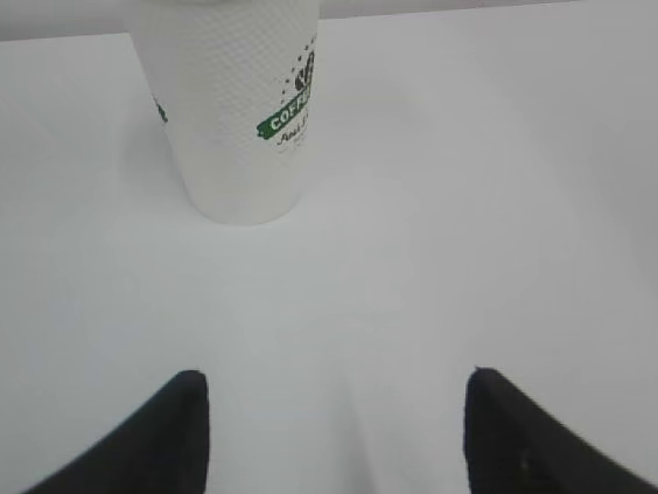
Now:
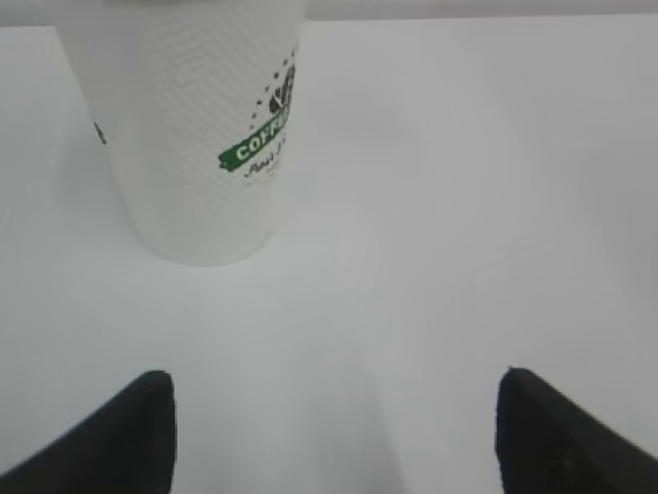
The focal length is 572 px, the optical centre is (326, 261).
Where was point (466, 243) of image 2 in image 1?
[466, 199]
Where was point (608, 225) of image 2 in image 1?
[591, 180]
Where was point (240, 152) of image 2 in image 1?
[274, 123]
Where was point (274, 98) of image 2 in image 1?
[299, 78]
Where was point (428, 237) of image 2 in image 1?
[433, 196]
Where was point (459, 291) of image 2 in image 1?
[459, 237]
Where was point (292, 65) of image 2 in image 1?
[312, 51]
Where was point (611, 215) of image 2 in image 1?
[594, 172]
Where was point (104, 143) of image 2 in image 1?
[165, 121]
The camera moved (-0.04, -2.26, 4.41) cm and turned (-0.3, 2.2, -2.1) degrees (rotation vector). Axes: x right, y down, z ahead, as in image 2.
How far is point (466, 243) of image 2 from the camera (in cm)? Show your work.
Match in image 1: (466, 199)
Lens distortion: small
Without the rotation = (466, 199) rotated by (0.3, -2.2, 2.1) degrees = (445, 201)
Disparity in y = 201 - 243 = -42 px
Pixels from centre = 201 - 261 = -60 px
Depth = (focal length * move down - pixels from centre * move ahead) / disparity = (572 * (-2.26) - (-60) * 4.41) / (-42) = (-1292.72 - (-264.6)) / (-42) = -1028.12 / (-42) = 24.5 cm
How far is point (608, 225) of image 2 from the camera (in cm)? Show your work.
Match in image 1: (591, 180)
Lens distortion: small
Without the rotation = (591, 180) rotated by (0.3, -2.2, 2.1) degrees = (568, 188)
Disparity in x = 568 - 608 = -40 px
Pixels from centre = 568 - 326 = 242 px
Depth = (focal length * move right - pixels from centre * move ahead) / disparity = (572 * (-0.04) - 242 * 4.41) / (-40) = (-22.88 - 1067.22) / (-40) = -1090.1 / (-40) = 27.3 cm
